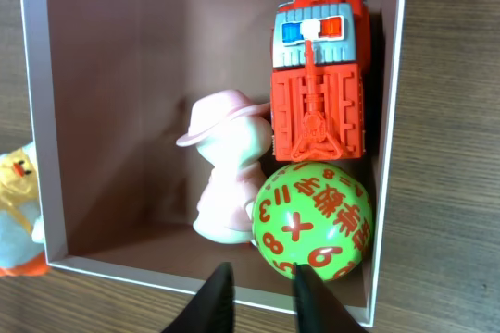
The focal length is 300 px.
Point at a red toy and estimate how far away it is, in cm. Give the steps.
Position in the image: (320, 37)
Edge pixels: (271, 80), (361, 80)
Size in pixels = 361 - 271 = 90 px
True size: about 4.5 cm
Depth = focal length * true size / size in pixels = 300 * 4.5 / 90 = 15.0 cm
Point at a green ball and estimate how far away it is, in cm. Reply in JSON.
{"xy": [312, 207], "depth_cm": 15.1}
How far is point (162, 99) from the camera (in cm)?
24.6
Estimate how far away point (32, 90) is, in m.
0.17
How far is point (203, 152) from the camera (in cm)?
19.7
